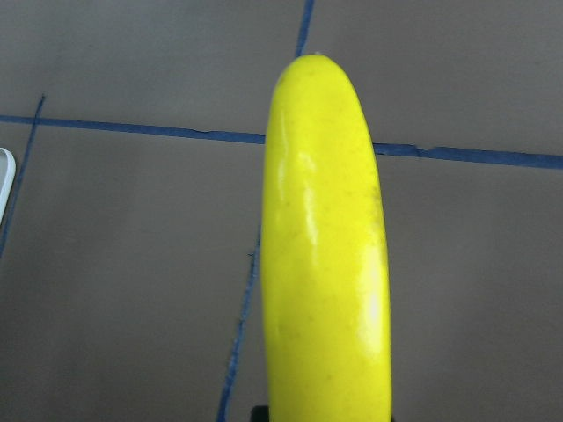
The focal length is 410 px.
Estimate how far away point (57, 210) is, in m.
0.52
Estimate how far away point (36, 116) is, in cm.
58.1
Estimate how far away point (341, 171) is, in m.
0.13
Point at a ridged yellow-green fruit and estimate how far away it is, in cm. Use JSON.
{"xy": [323, 257], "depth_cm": 11.4}
